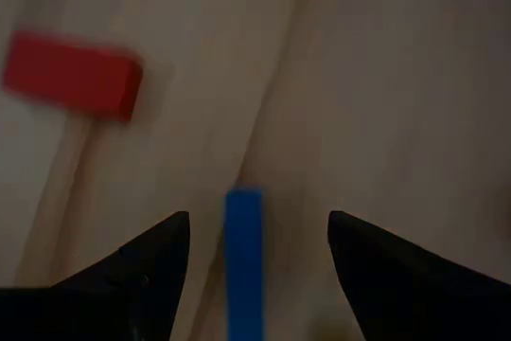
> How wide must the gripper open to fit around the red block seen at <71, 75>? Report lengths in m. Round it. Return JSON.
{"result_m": 0.03}
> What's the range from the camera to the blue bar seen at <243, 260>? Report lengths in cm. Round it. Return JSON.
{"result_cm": 14}
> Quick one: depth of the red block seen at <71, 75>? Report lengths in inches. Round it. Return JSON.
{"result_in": 6}
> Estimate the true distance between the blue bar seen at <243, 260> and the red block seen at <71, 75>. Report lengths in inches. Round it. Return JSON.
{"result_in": 5}
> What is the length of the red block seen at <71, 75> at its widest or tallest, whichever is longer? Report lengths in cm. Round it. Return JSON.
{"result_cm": 6}
